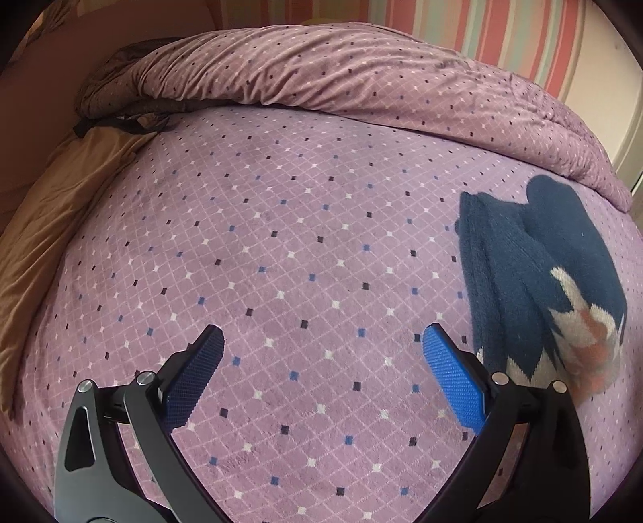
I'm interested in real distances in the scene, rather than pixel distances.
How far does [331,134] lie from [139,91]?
1.765 ft

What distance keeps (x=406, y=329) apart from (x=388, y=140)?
34.1 centimetres

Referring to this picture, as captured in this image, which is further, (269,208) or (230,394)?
(269,208)

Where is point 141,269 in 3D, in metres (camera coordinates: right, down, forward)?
(-0.226, 0.014, 0.253)

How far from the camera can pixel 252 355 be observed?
0.676 ft

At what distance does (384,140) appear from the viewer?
1.330 ft

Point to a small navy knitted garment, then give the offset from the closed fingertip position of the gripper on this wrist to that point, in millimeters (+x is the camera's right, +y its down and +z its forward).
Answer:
[534,274], offset (228, -18, 63)

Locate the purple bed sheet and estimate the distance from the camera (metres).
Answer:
(281, 262), 0.264 metres

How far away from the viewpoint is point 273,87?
40.2 centimetres

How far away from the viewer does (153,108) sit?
471mm

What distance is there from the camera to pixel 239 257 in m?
0.266

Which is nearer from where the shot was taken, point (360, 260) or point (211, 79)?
point (360, 260)

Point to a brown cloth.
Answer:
[52, 225]

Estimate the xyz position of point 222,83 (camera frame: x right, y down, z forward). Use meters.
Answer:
(-0.208, -0.369, 0.398)

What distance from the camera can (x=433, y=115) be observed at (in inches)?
15.59

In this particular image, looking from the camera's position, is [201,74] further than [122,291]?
Yes

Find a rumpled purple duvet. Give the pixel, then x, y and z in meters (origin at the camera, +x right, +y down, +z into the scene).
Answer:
[342,76], at (0.039, -0.344, 0.379)

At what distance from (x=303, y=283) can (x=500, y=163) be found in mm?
483

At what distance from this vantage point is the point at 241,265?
0.260 m

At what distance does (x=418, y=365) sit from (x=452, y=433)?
0.258 feet

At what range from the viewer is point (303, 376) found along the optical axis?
19.7 cm
